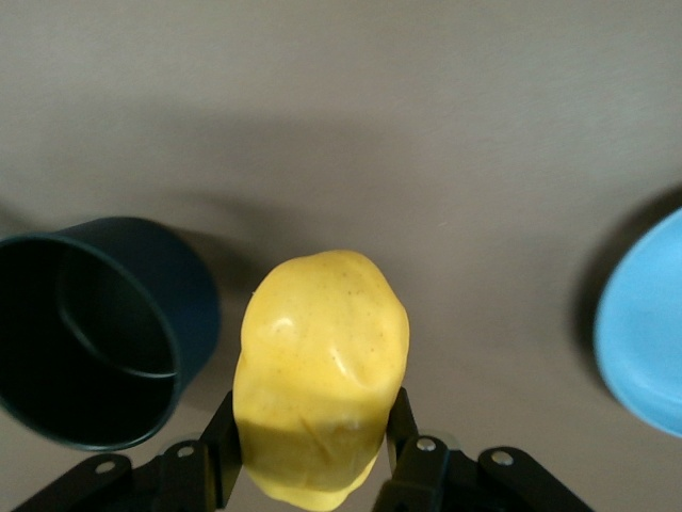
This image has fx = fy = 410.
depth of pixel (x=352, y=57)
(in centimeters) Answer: Around 28.1 centimeters.
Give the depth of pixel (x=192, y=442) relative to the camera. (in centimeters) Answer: Close to 11.7 centimeters.
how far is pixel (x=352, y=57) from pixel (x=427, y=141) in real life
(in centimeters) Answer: 7.8 centimeters
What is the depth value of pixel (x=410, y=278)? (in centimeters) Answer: 32.2 centimeters.
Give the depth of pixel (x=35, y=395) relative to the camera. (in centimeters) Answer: Its depth is about 31.1 centimeters.
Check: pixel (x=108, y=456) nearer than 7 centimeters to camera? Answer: nope
